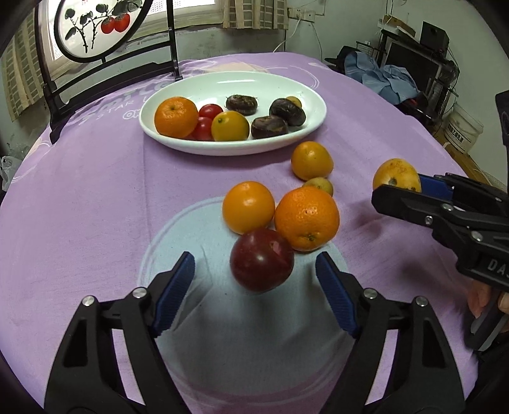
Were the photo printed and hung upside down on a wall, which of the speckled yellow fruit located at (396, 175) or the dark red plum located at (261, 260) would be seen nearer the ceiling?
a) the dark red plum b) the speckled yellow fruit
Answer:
a) the dark red plum
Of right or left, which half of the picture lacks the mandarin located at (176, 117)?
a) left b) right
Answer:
b) right
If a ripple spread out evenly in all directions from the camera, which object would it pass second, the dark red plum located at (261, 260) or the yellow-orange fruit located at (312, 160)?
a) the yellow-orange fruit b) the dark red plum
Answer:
a) the yellow-orange fruit
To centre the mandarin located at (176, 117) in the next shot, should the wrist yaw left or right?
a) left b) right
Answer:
a) left
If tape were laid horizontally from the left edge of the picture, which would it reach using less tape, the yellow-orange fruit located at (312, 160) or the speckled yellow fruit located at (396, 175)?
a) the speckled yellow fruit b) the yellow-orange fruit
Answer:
b) the yellow-orange fruit
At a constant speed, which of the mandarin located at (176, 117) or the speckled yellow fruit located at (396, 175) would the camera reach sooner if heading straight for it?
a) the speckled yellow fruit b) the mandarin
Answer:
a) the speckled yellow fruit
